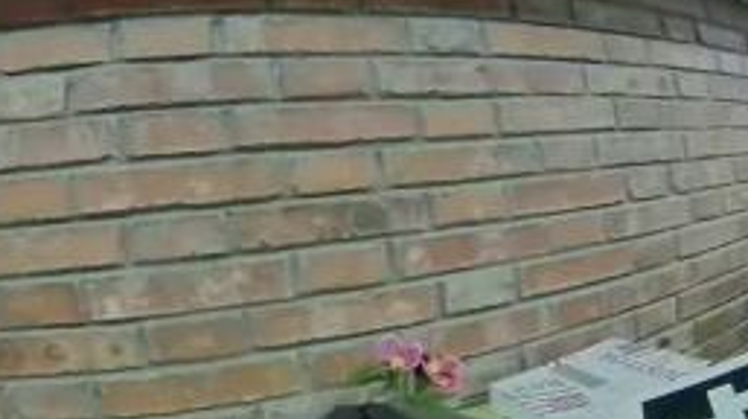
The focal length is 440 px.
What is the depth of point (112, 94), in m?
0.462
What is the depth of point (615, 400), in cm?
43.8
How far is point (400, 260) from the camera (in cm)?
53.9
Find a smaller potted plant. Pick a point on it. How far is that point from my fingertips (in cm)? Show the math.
Where the fingertips would meet: pixel (371, 401), depth ≈ 11.0 cm
Smaller potted plant: pixel (408, 370), depth ≈ 41.6 cm
Ahead = object depth - fingertip depth = 41.6 - 11.0 = 30.6 cm
Right of the fingertips ≈ 5.9 cm
Down from the fingertips ≈ 11.7 cm
Straight-line distance = √(ahead² + right² + down²) = √(30.6² + 5.9² + 11.7²) = 33.3 cm
